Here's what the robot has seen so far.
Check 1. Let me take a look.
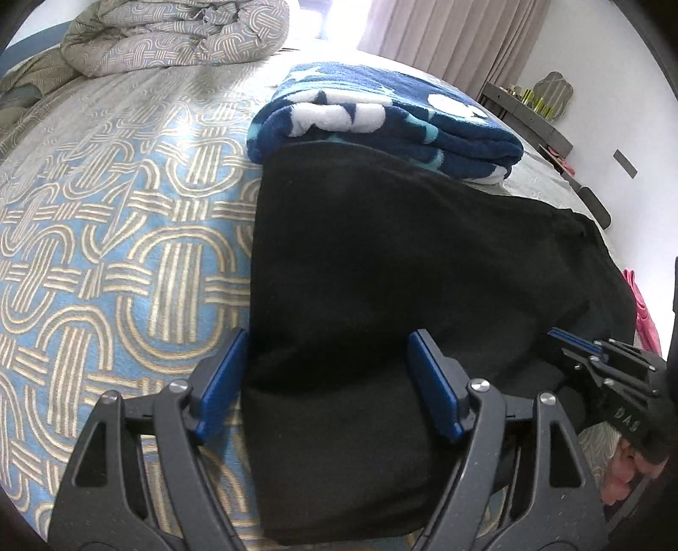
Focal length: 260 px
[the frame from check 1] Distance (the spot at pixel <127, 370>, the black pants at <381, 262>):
14 centimeters
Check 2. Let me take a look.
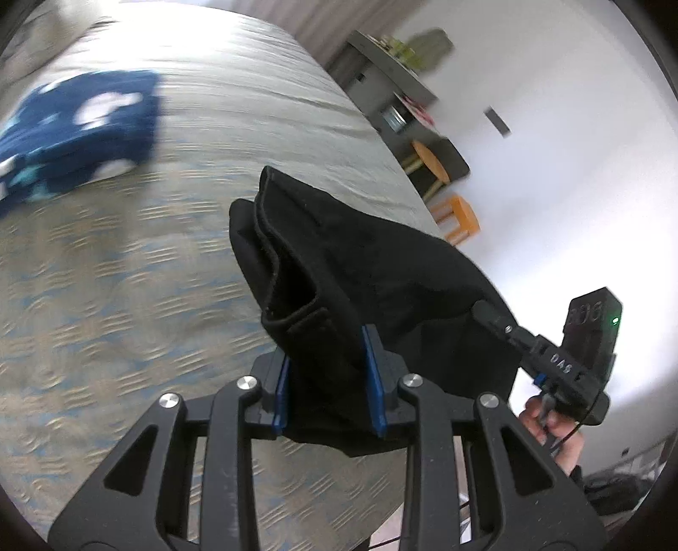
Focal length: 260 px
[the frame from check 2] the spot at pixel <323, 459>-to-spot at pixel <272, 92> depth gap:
28 centimeters
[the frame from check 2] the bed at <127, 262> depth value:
21 centimeters
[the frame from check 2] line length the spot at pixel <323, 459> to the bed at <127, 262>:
29 centimeters
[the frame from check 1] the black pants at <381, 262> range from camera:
13 centimeters
